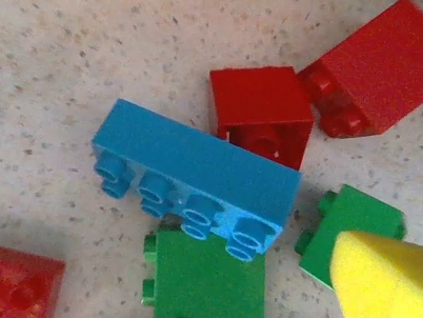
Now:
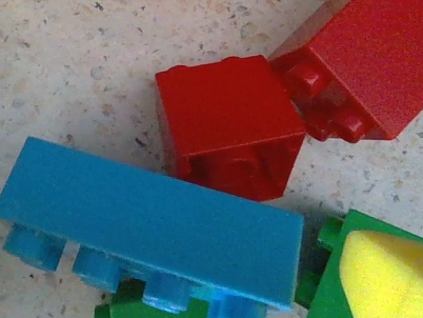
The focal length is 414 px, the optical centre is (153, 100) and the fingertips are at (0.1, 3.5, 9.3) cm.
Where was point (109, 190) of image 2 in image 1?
[168, 137]
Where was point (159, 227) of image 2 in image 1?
[199, 164]
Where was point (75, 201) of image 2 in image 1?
[146, 141]
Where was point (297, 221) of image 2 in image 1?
[297, 175]
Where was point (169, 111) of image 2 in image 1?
[215, 96]
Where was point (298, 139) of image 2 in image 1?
[307, 125]
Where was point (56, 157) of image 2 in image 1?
[136, 113]
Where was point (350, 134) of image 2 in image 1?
[350, 128]
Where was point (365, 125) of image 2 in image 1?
[362, 123]
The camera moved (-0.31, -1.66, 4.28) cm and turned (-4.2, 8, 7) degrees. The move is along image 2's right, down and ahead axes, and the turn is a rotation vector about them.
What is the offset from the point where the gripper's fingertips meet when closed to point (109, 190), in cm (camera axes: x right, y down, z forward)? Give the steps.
Match in image 1: (168, 137)
Lens distortion: small
Corrected for the turn = (168, 137) rotated by (4.2, -8, -7) degrees = (113, 108)
Shift in y = 108 - 190 = -82 px
Pixels from centre = 108 - 100 = 8 px
Depth = (focal length * move down - pixels from centre * move ahead) / shift = (414 * (-1.66) - 8 * 4.28) / (-82) = (-687.24 - 34.24) / (-82) = -721.48 / (-82) = 8.8 cm
Right of the camera = (x - centre x) * depth / focal length = (109 - 153) * 8.8 / 414 = -0.9 cm
Down from the camera = (y - centre y) * depth / focal length = (190 - 100) * 8.8 / 414 = 1.9 cm
Offset = (right, down, depth) - fingertips = (-0.9, 1.9, 8.8) - (0.1, 3.5, 9.3) = (-1.0, -1.6, -0.5) cm
Is that point where the fingertips would close? maybe
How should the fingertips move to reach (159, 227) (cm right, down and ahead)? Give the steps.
Match in image 1: (199, 164)
Lens distortion: small
Corrected for the turn = (199, 164) rotated by (4.2, -8, -7) degrees = (146, 130)
Shift in y = 130 - 227 = -97 px
Pixels from centre = 130 - 100 = 30 px
Depth = (focal length * move down - pixels from centre * move ahead) / shift = (414 * (-1.66) - 30 * 4.28) / (-97) = (-687.24 - 128.4) / (-97) = -815.64 / (-97) = 8.4 cm
Right of the camera = (x - centre x) * depth / focal length = (159 - 153) * 8.4 / 414 = 0.1 cm
Down from the camera = (y - centre y) * depth / focal length = (227 - 100) * 8.4 / 414 = 2.6 cm
Offset = (right, down, depth) - fingertips = (0.1, 2.6, 8.4) - (0.1, 3.5, 9.3) = (0.0, -0.9, -0.9) cm
Is that point where the fingertips would close? maybe
